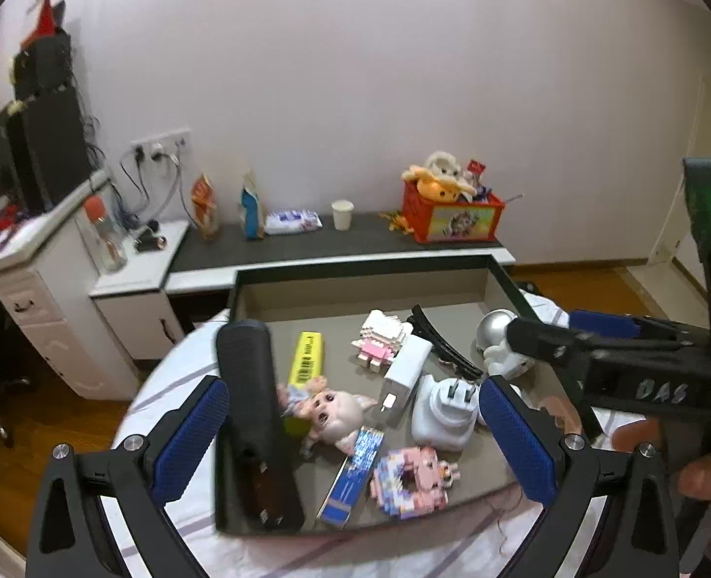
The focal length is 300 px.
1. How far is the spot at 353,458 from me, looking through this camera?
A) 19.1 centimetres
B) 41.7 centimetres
A
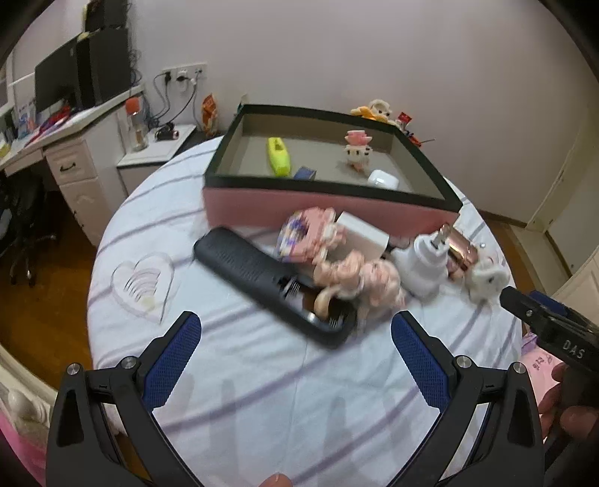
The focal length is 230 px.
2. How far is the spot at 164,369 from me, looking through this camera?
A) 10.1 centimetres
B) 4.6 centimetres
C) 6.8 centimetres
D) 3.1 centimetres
C
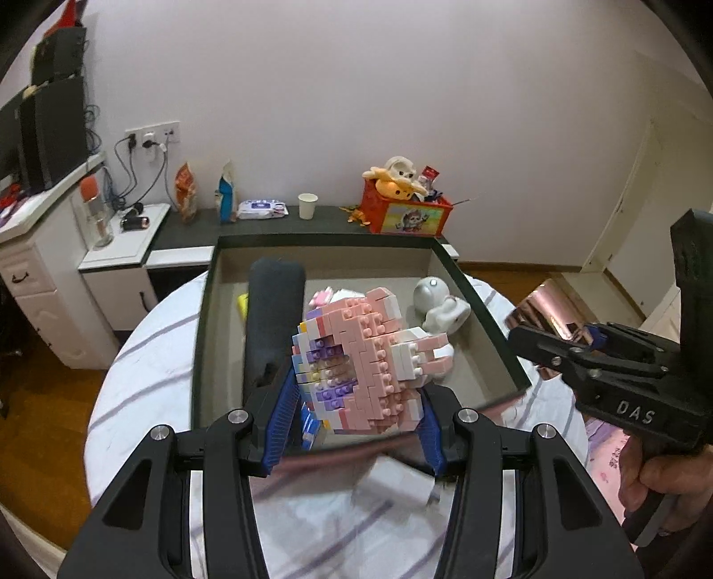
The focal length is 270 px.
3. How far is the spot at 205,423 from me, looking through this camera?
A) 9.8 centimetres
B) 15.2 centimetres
B
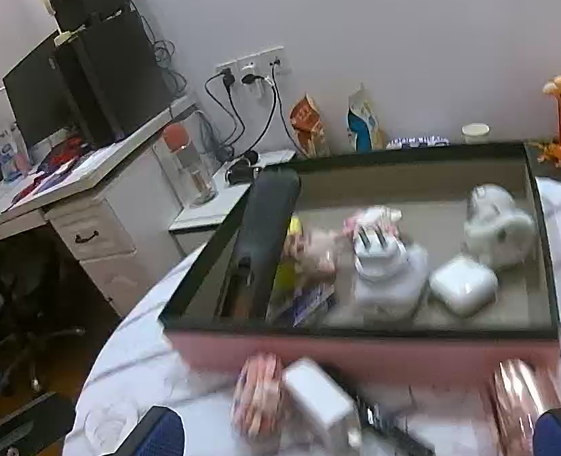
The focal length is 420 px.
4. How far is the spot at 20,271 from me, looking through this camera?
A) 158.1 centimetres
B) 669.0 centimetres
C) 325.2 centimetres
A
